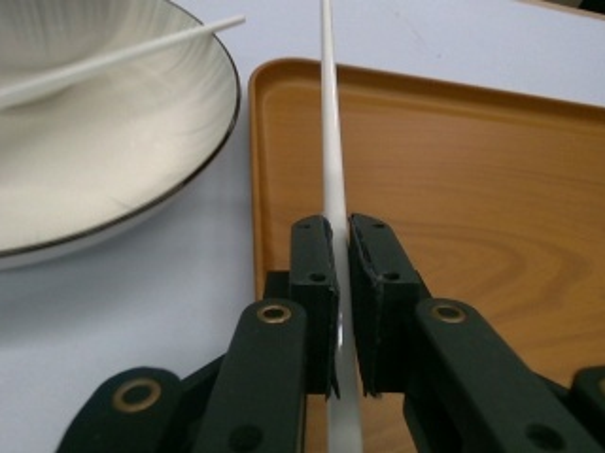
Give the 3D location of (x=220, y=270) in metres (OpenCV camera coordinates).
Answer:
(-0.030, 0.016, 0.148)

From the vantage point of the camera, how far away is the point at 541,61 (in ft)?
1.14

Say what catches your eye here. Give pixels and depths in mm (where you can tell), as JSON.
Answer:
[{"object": "white plate", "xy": [36, 170], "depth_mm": 148}, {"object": "white chopstick", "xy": [329, 142]}, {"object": "wooden tray", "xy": [507, 206], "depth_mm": 206}]

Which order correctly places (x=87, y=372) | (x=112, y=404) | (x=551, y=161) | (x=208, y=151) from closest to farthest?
(x=112, y=404) < (x=87, y=372) < (x=208, y=151) < (x=551, y=161)

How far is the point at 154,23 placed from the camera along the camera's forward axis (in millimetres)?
196

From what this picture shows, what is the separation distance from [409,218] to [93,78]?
0.515 ft

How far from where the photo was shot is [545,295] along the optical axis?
173 mm

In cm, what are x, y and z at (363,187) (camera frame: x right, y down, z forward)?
(2.8, -1.8, 18.9)

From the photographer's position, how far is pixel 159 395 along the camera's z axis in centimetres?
5.6

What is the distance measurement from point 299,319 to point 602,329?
161 mm

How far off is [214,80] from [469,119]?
0.515 ft

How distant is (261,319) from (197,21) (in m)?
0.17

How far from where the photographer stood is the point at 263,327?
0.07 metres

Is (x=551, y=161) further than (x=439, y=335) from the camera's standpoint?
Yes

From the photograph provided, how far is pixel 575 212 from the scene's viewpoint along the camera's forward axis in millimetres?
216

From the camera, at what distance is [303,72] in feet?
0.76

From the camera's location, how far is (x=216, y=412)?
0.05 m

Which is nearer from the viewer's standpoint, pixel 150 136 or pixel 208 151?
pixel 208 151
